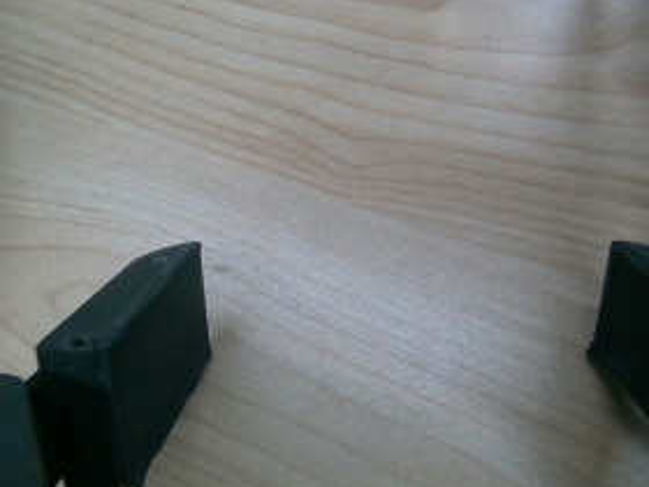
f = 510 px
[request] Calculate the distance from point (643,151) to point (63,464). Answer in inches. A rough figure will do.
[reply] Approximately 5 inches
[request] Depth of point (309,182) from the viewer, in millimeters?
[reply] Approximately 121 millimeters
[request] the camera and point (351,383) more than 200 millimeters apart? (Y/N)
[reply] N
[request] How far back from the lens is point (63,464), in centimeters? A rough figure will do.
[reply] Approximately 6 centimeters
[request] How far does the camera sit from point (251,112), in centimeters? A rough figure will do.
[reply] Approximately 13 centimeters
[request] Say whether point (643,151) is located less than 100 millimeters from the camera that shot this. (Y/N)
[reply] N
